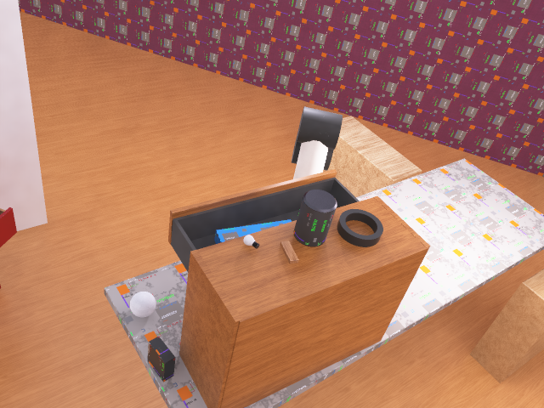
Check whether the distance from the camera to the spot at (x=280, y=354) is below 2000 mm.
Yes
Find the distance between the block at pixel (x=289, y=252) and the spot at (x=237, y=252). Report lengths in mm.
Just about 111 mm.
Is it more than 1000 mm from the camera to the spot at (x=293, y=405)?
Yes
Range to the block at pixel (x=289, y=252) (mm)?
1110 mm.
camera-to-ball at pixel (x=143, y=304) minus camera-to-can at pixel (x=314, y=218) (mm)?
Estimated 241 mm.
